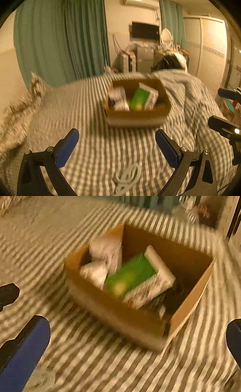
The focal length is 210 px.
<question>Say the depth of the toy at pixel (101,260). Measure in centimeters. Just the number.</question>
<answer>38.3</answer>
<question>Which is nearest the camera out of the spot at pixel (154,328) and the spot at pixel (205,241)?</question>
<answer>spot at pixel (154,328)</answer>
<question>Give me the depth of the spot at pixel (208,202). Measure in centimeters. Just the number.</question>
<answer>193.6</answer>
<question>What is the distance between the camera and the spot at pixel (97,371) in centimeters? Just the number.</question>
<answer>32.8</answer>
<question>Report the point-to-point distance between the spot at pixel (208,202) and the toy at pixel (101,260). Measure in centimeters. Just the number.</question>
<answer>202.1</answer>
